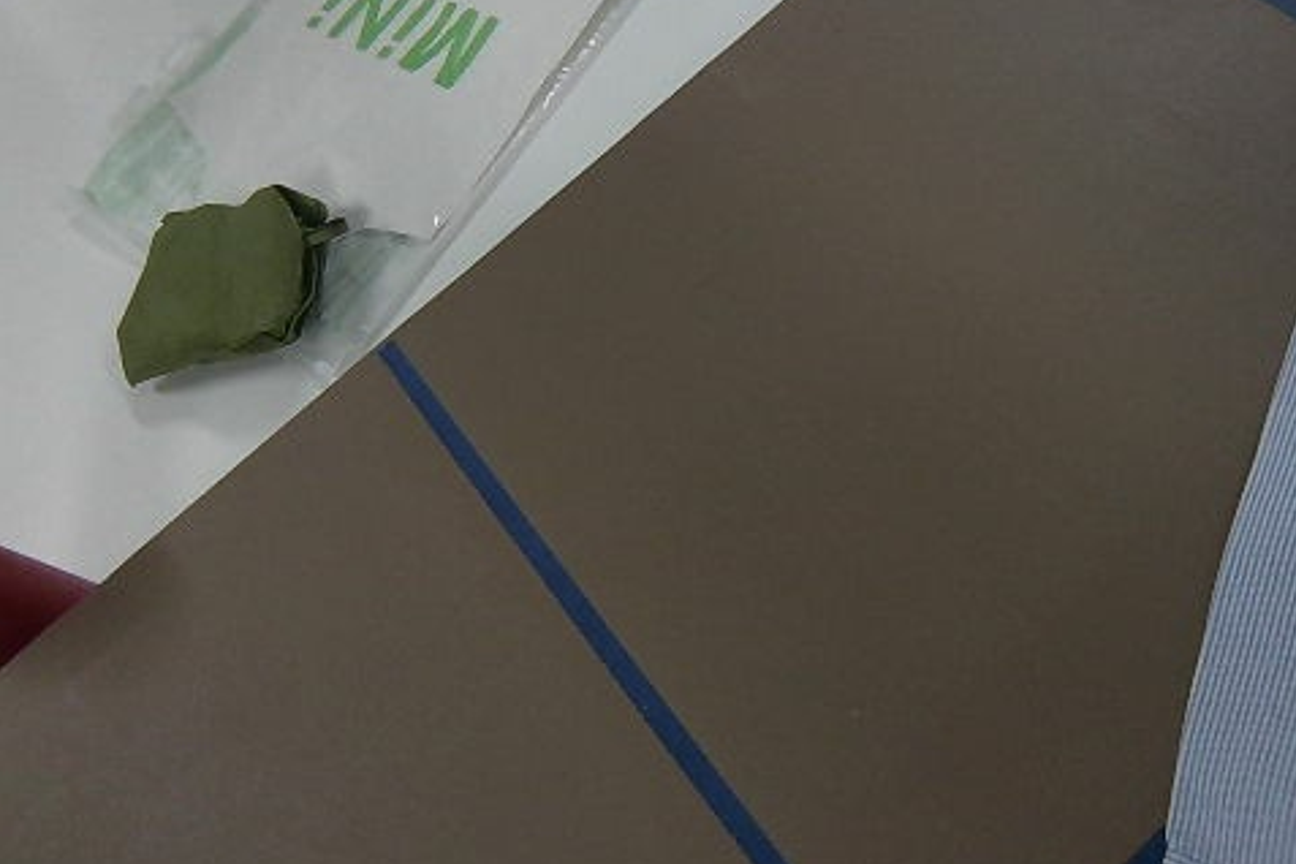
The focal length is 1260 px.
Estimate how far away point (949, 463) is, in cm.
50.0
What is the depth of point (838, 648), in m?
0.479
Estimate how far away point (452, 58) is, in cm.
83.3
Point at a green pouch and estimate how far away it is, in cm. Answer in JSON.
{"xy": [229, 283], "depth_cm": 73.7}
